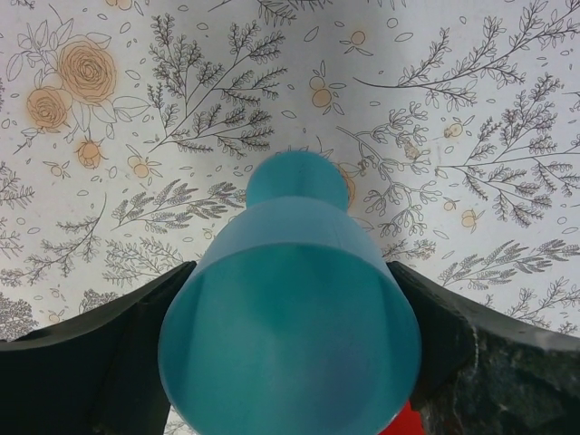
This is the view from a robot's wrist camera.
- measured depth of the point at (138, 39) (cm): 22.6
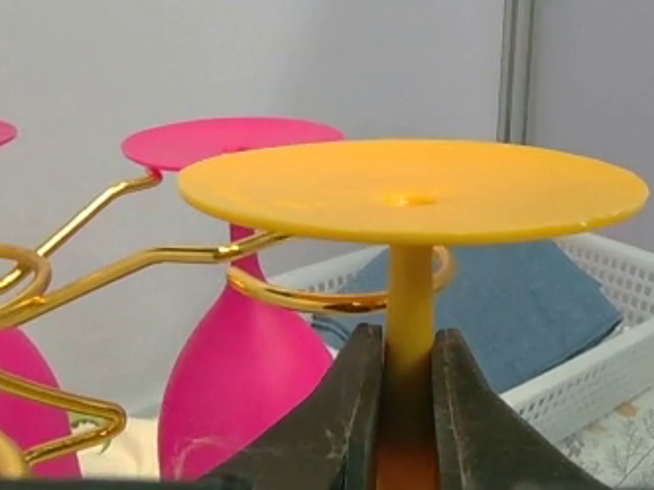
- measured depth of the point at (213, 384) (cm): 28.8
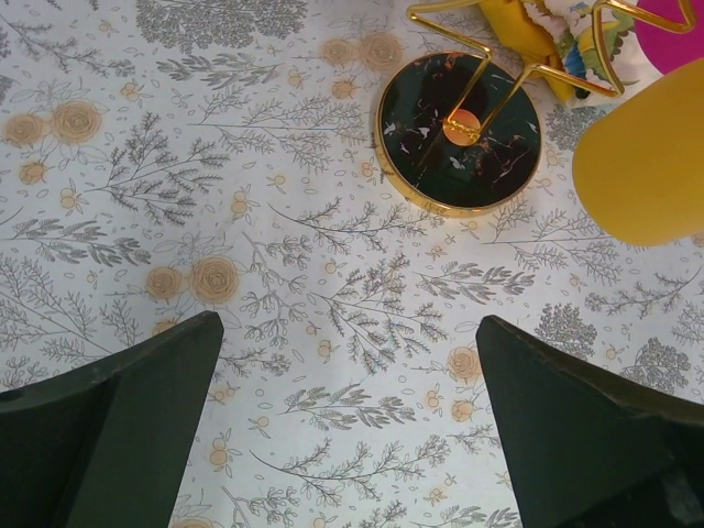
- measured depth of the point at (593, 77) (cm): 36.7
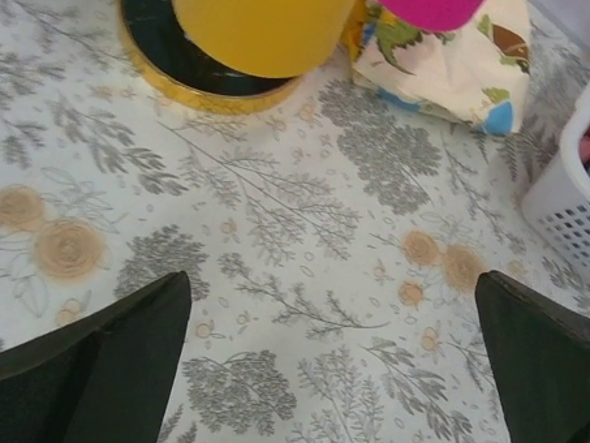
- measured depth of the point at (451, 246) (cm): 40.8
